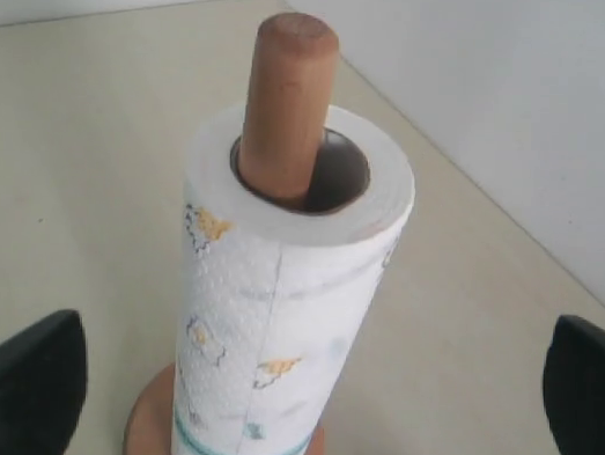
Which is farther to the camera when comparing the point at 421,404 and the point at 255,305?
the point at 421,404

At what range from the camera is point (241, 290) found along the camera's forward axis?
188mm

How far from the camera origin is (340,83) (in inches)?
27.42

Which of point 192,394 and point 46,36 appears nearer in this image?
point 192,394

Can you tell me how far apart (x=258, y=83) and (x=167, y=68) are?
0.537 metres

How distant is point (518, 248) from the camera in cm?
55.2

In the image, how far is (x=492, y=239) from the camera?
1.821 feet

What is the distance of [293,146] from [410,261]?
370 millimetres

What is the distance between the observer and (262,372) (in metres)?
0.224

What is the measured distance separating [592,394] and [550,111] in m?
0.451

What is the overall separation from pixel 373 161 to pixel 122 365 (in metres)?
0.288

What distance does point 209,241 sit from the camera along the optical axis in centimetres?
18.1

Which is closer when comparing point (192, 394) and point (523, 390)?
point (192, 394)

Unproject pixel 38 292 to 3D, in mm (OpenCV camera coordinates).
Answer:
(-196, 48, 440)

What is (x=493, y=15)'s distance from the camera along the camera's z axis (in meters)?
0.517

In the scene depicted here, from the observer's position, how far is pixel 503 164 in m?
0.565

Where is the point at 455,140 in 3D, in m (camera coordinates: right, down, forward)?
(0.166, -0.094, 0.611)

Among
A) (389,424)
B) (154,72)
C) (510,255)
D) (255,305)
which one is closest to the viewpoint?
(255,305)

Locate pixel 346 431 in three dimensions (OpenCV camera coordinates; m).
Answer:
(0.031, 0.141, 0.404)

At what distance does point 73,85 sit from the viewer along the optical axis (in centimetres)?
61.0

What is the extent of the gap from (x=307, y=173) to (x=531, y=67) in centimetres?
40.2

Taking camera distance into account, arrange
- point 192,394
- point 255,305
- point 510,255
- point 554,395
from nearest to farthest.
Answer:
point 554,395 → point 255,305 → point 192,394 → point 510,255

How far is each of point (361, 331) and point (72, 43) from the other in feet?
1.553
